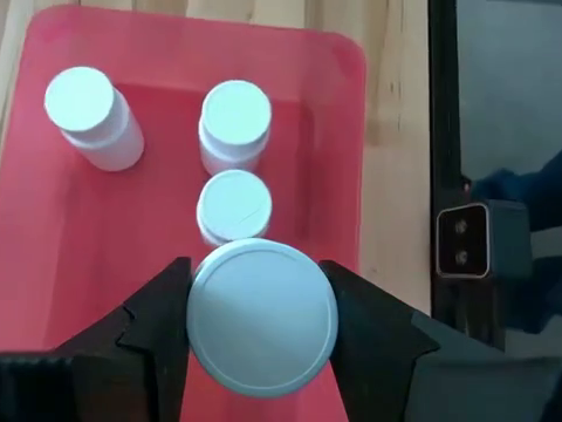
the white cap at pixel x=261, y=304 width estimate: 3.5 cm.
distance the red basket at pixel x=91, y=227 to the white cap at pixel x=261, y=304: 19.4 cm.
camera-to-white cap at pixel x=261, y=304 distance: 8.7 cm.
